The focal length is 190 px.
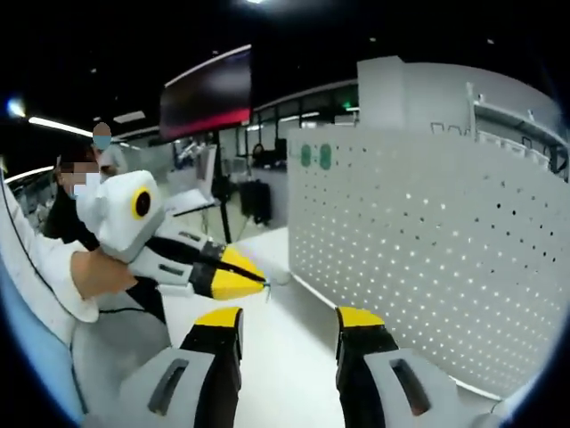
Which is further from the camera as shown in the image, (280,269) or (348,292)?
(280,269)

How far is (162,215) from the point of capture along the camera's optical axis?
0.170 m

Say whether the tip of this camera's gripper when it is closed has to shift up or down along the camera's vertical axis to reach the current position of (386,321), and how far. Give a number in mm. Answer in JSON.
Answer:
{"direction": "down", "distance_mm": 131}

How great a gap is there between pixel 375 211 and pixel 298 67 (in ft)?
12.259

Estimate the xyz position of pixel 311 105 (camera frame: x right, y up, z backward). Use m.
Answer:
(0.531, 2.657, -3.758)

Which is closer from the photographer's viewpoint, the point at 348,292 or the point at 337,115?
the point at 348,292

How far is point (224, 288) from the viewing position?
0.150 m

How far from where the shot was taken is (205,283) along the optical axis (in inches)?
5.76

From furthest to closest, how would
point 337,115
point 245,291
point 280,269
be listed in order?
point 337,115, point 280,269, point 245,291

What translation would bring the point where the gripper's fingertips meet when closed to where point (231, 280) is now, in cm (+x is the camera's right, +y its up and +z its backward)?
(-6.2, 0.2, -2.9)

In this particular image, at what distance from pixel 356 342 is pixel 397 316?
27.8 centimetres

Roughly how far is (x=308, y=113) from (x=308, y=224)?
4312mm

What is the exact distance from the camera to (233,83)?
0.551 m

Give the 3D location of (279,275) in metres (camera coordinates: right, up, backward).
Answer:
(-0.025, -0.151, -0.510)

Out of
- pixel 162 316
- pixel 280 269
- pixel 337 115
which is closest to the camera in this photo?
pixel 162 316

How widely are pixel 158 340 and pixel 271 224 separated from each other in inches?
102.29

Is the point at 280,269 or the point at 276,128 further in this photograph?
the point at 276,128

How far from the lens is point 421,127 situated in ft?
6.111

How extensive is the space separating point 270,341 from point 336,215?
0.275 meters

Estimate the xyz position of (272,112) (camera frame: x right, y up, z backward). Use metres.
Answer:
(-0.421, 2.965, -4.574)

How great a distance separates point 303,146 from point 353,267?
0.249m

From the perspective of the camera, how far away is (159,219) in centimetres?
16.6

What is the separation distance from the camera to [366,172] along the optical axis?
0.258 m

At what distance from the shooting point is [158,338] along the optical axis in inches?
10.42

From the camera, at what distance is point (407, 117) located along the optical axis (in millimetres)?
1964

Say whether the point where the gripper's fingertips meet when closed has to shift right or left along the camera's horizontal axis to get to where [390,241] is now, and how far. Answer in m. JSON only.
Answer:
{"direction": "right", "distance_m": 0.141}

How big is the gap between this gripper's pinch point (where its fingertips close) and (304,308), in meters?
0.308
